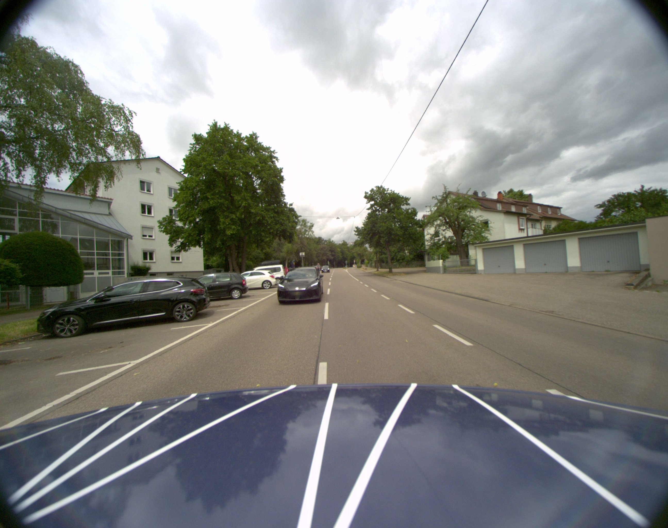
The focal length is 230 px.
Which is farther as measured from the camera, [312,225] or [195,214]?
[312,225]

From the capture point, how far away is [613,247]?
13.3 metres

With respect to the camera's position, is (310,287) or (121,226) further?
(121,226)

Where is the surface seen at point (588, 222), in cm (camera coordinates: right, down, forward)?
(3313, -572, 3068)

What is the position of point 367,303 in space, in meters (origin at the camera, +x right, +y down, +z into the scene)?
(1.43, 1.61, 10.30)

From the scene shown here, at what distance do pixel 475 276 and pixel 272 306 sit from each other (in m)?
16.7

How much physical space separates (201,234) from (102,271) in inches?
388

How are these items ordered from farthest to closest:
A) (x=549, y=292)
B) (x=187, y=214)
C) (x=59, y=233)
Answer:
1. (x=59, y=233)
2. (x=187, y=214)
3. (x=549, y=292)

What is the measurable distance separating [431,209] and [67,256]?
103 ft

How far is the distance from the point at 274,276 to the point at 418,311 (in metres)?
12.3

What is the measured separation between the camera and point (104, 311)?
6492mm

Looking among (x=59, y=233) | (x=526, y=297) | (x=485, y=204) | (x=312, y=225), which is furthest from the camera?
(x=312, y=225)

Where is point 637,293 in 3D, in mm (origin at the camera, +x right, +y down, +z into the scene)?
(10795, 967, 8372)

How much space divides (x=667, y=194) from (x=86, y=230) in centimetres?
5477

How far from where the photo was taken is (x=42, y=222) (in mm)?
16533

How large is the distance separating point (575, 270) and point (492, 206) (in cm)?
2047

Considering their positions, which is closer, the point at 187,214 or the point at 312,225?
the point at 187,214

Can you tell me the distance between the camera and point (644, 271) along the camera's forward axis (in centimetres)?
1205

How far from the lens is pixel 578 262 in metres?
14.4

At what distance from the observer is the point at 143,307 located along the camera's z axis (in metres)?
6.79

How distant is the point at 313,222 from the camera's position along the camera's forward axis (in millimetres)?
71990

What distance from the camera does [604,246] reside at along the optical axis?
44.7 feet

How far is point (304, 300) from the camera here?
9650mm
